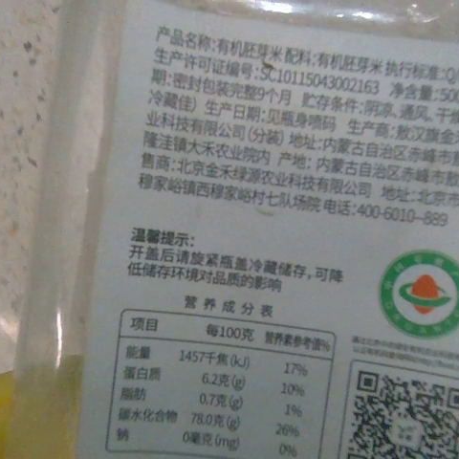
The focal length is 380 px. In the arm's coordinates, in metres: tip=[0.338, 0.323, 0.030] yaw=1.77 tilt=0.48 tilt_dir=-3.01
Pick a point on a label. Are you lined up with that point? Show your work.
Label: pixel (311, 253)
Spot straight below the gripper: (255, 354)
Gap right in the picture ≈ 0.017 m
Gap up in the picture ≈ 0.028 m
Picture right, in the arm's axes = (cos(yaw), sin(yaw)) = (cos(1.77), sin(1.77)) = (-0.198, 0.980)
Picture up, in the arm's axes = (-sin(yaw), cos(yaw)) = (-0.980, -0.198)
Move = gap right * picture right + gap up * picture up = 0.017 * (-0.198, 0.980) + 0.028 * (-0.980, -0.198) = (-0.031, 0.011) m
Target = tip + move = (0.338, 0.323) + (-0.031, 0.011) = (0.307, 0.334) m
Length of the move = sqrt((-0.031)^2 + 0.011^2) = 0.033 m
Lined up (within 0.02 m)? 0.033 >= 0.02, so no
